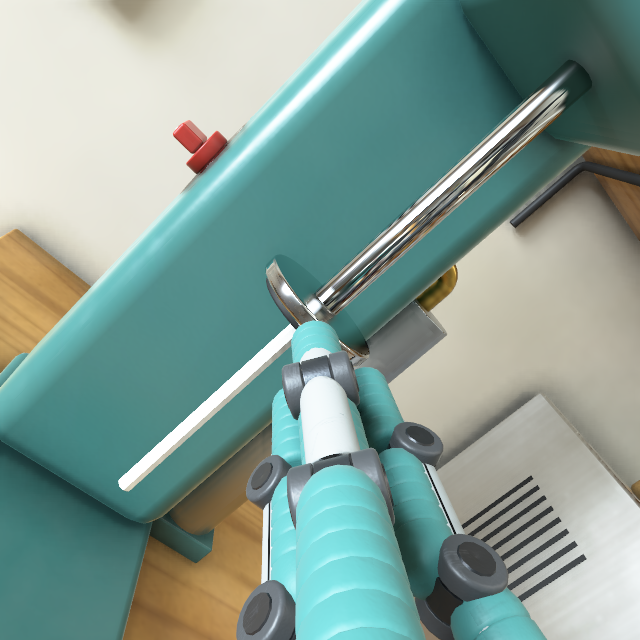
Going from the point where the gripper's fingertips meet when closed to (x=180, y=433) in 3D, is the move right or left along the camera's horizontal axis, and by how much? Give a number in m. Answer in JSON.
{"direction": "left", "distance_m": 0.068}

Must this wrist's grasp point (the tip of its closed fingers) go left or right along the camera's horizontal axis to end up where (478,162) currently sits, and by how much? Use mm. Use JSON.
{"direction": "right", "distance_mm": 59}

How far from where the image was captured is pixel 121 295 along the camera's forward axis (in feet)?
0.970

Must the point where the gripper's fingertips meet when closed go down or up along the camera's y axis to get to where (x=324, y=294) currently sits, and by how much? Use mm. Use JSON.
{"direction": "up", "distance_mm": 35}

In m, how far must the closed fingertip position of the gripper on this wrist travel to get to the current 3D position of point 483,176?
0.107

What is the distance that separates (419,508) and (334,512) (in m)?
0.051

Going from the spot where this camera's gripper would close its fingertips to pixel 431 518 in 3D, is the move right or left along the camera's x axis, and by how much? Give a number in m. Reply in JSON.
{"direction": "right", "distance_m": 0.023}

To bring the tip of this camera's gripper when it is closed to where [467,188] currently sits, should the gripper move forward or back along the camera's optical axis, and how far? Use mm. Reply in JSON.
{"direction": "forward", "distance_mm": 34}

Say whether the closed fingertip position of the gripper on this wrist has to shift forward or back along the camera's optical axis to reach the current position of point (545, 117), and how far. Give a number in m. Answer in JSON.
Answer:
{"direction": "forward", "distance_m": 0.025}

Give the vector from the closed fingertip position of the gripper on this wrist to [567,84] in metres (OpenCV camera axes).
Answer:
(0.089, -0.112, 0.022)

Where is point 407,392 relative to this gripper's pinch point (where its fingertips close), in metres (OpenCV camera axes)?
(0.113, 0.071, 0.524)

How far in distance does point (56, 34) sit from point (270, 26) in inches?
7.87

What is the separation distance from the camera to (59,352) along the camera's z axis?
1.009 feet

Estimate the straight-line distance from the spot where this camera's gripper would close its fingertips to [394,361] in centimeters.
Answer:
19.7

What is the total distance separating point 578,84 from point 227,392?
0.188 metres

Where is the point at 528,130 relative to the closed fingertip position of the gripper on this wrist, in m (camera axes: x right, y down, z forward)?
(0.077, -0.097, 0.027)

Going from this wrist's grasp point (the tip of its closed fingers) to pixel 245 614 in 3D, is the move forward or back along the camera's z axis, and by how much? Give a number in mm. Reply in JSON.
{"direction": "back", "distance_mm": 59}

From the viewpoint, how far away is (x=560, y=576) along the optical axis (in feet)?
1.692

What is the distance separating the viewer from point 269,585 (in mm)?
116

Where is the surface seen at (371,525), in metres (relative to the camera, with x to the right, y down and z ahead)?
(0.008, 0.030, 0.077)
